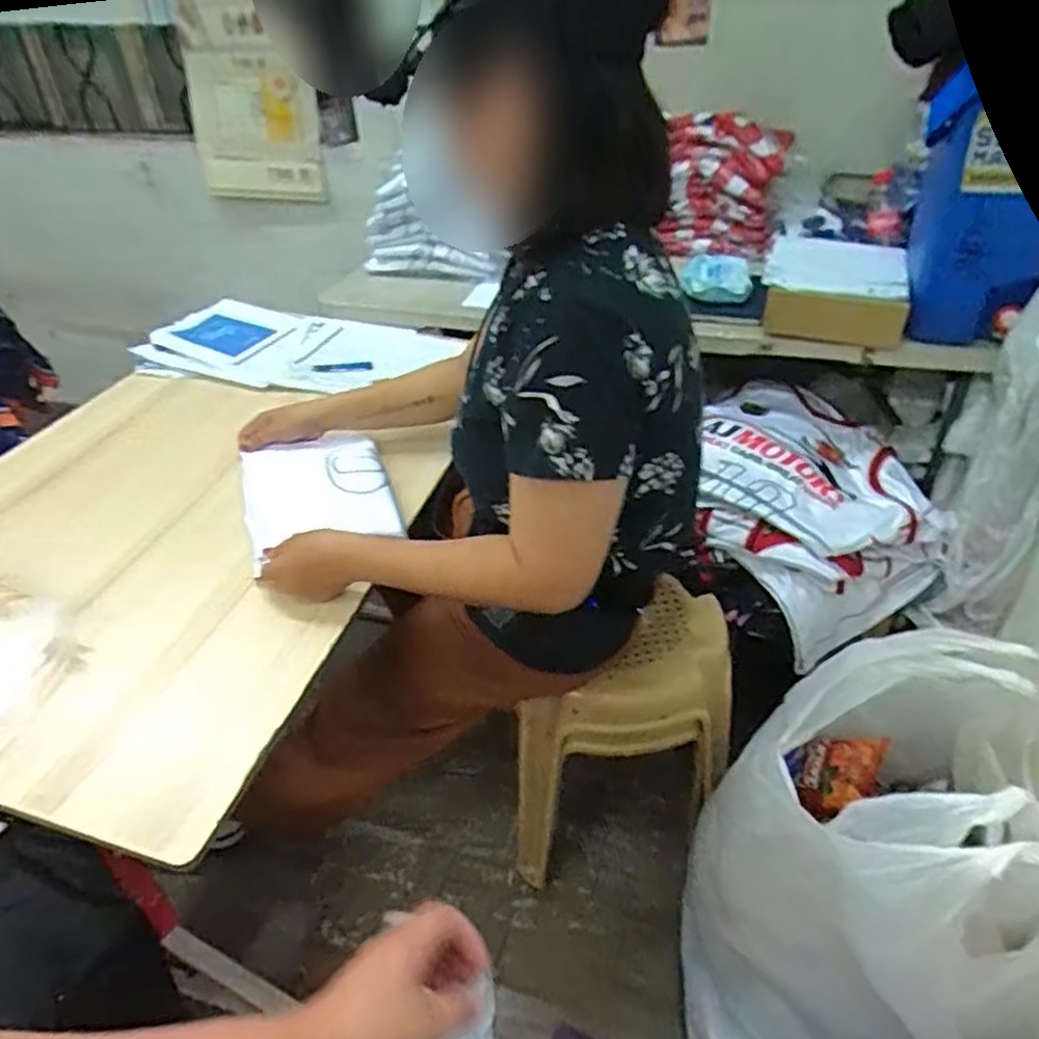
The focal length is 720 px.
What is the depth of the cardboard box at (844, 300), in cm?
123.5
